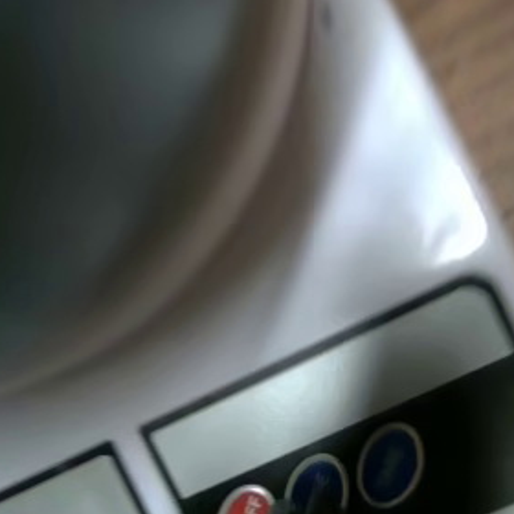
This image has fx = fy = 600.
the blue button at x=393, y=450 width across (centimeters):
1.1
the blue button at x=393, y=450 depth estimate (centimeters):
10.4
